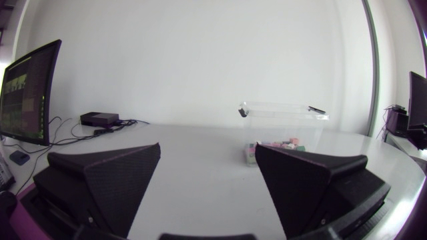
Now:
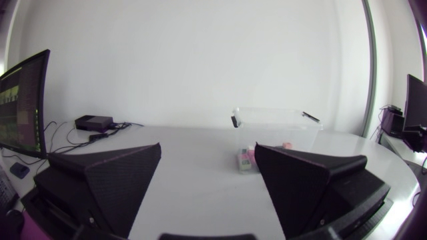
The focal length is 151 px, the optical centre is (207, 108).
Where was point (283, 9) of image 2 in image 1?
[286, 11]
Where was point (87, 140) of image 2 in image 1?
[91, 134]
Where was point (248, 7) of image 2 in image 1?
[253, 8]
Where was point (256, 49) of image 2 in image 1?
[261, 49]
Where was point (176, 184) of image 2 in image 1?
[181, 175]
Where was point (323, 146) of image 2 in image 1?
[329, 144]
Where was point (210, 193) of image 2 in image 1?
[216, 185]
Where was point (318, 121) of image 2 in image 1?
[325, 113]
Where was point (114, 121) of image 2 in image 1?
[120, 118]
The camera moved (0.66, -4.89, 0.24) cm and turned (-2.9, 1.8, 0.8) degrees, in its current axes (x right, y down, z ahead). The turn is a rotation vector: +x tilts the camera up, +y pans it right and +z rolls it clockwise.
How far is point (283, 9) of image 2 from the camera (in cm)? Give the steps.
In image 1: (286, 11)
Lens distortion: too large to triangulate
Depth ≈ 65.7 cm
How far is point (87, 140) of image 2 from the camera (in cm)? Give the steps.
In image 1: (91, 134)
Lens distortion: too large to triangulate
Depth ≈ 55.4 cm
